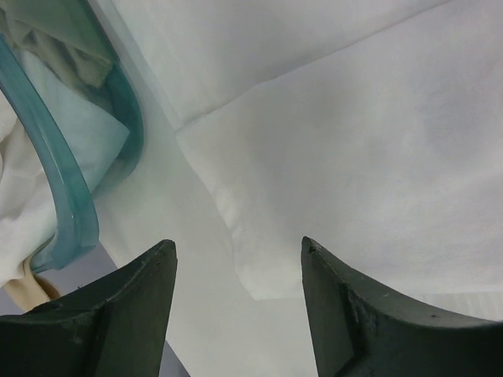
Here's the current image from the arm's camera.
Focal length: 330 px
Q: how far are the fingertips from the cloth at (1,236) in cm? Number only. -> 16.4
